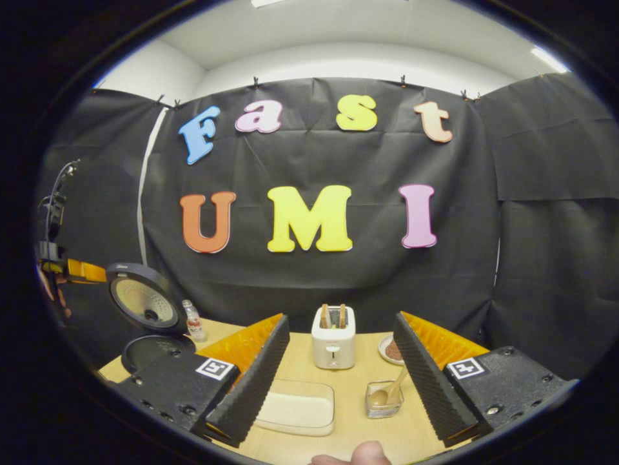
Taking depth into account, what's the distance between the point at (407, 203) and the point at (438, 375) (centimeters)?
88.0 centimeters.
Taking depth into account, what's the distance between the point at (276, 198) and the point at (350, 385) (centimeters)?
83.9 centimeters.
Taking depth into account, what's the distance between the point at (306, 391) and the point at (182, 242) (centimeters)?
88.9 centimeters.
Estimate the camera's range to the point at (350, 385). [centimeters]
42.5 centimeters.
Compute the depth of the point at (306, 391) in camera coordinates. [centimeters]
41.2 centimeters.
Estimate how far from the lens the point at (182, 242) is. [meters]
0.892 meters.
